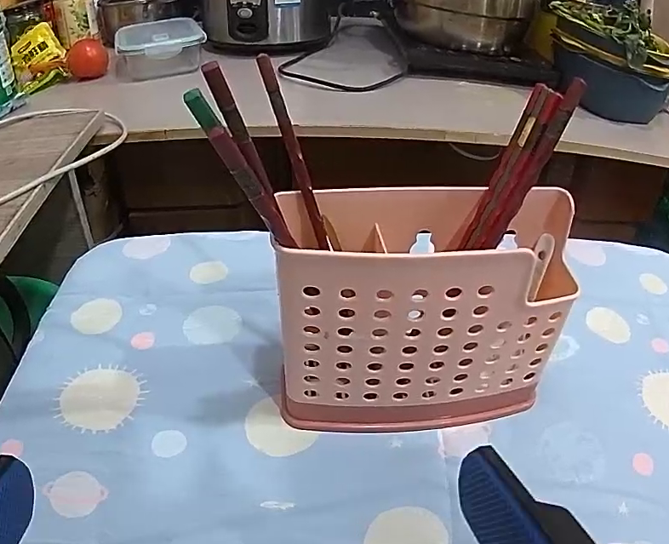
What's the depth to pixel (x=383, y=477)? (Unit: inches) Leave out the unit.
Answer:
12.3
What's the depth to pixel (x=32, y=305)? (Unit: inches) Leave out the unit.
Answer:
25.7
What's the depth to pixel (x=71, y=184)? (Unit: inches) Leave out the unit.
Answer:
25.3
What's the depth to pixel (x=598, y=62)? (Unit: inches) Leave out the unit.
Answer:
27.7
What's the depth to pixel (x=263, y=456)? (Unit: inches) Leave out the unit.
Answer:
12.6
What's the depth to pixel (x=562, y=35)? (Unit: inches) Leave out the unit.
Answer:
29.9
